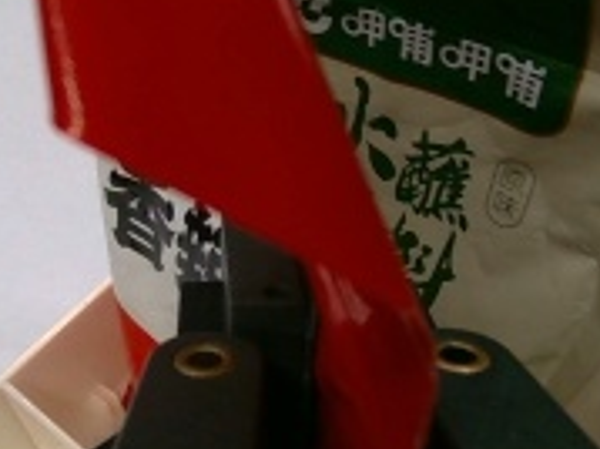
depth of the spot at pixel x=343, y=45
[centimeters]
around 17.2 cm
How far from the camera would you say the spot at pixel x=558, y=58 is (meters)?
around 0.141 m
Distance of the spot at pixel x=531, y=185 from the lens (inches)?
around 6.4 in
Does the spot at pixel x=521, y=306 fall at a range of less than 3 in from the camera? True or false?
false
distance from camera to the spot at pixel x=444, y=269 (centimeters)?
around 18.5 cm
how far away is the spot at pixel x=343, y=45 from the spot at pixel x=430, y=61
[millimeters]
around 22 mm
